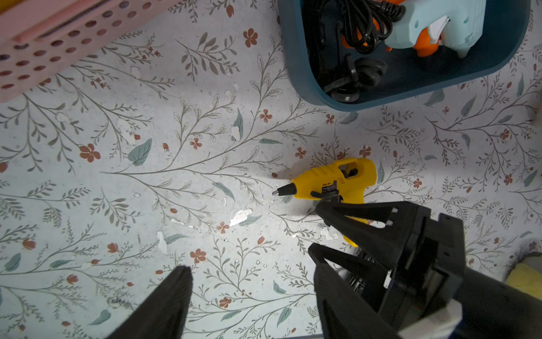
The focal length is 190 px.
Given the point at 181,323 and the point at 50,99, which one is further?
the point at 50,99

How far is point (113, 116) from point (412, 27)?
0.295m

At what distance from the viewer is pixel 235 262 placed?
25.0 centimetres

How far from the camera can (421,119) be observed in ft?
0.843

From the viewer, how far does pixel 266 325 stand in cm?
27.6

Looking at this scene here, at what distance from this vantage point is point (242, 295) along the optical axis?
0.854 feet

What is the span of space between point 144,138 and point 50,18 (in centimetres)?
10.6

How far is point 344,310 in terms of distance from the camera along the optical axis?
6.8 centimetres

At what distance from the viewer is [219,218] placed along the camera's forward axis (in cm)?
23.5

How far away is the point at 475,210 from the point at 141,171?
490mm

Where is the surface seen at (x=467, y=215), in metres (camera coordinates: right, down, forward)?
(0.337, 0.071, 0.303)

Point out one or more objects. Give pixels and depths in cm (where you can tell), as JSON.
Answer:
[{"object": "yellow hot melt glue gun", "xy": [331, 181], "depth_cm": 22.8}, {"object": "storage box", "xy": [295, 58]}]

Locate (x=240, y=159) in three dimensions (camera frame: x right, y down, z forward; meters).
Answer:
(-0.021, -0.009, 0.226)

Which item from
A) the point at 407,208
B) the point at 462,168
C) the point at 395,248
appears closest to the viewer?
the point at 395,248

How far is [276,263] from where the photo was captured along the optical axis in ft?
0.852

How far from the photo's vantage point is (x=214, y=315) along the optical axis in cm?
25.9

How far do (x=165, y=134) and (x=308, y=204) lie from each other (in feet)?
0.624

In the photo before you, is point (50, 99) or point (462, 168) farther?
point (462, 168)
